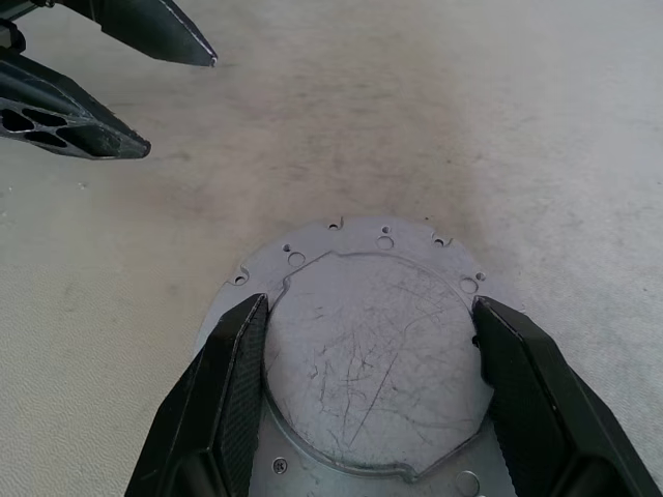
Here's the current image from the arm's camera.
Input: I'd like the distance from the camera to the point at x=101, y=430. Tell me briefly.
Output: Close to 112 millimeters.
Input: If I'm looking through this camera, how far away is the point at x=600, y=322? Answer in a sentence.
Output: It's 131 millimeters away.
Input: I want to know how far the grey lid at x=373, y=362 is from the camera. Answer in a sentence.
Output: It's roughly 94 millimeters from the lens.
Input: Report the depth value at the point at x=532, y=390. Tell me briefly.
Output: About 74 millimeters from the camera.
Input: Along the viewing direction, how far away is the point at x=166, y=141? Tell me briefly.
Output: Roughly 190 millimeters.
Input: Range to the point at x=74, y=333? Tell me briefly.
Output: 131 millimeters or so.
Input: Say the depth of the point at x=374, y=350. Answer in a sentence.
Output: It's roughly 96 millimeters from the lens.
